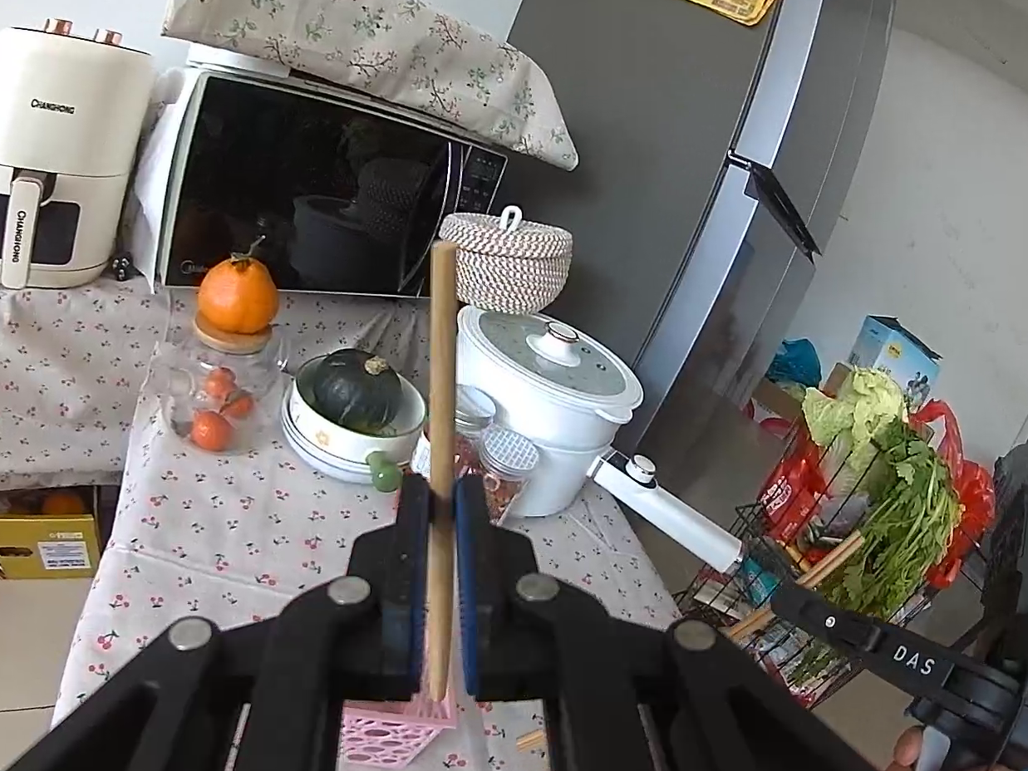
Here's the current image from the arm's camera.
If this photo were printed and then turned round through a half circle, which side would the green squash be on, left or right?
A: left
B: right
B
If a curtain were drawn across the photo starting from the left edge, would the microwave near (336, 184) be hidden before the centre is?
A: no
B: yes
B
Would tapping the green squash from the left move it closer to the middle of the image?
A: yes
B: no
A
